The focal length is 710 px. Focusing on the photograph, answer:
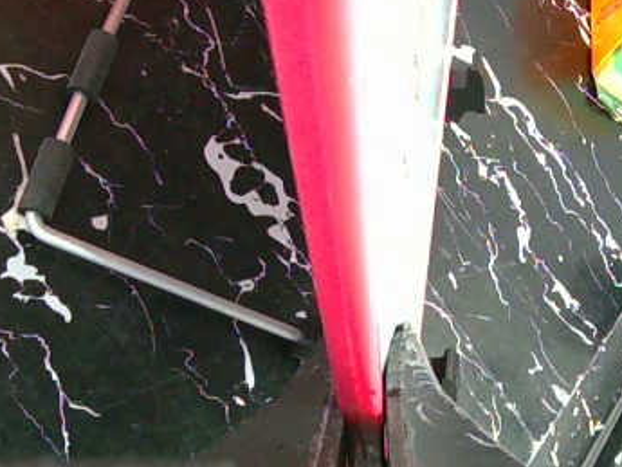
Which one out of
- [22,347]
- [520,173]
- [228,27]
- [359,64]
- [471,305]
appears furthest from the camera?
[520,173]

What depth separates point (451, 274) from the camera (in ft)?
1.077

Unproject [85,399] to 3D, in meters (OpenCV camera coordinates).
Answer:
(-0.070, 0.052, 0.224)

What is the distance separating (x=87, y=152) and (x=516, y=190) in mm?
226

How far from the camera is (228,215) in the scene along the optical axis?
27.3 centimetres

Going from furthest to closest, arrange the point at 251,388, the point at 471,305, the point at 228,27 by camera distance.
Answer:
the point at 471,305 > the point at 228,27 > the point at 251,388

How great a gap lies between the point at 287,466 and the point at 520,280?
295 millimetres

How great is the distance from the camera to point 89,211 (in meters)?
0.244

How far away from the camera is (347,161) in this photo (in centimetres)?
6.3

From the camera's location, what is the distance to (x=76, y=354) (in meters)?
0.228

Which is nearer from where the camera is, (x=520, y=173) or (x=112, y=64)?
(x=112, y=64)

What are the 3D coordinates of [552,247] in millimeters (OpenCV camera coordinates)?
(133, 8, 378)

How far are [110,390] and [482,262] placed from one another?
191mm

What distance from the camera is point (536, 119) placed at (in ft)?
1.329

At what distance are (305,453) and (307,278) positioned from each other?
0.652 ft

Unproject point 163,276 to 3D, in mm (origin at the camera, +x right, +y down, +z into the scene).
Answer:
(-51, 15, 250)

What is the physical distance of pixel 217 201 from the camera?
0.272 m

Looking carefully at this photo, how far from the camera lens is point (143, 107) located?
0.879ft

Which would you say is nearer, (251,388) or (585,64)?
(251,388)

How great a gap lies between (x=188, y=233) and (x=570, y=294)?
22.0 centimetres

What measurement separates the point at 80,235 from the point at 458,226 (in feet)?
0.592

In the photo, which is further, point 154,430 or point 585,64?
point 585,64

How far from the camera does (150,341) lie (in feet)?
0.791
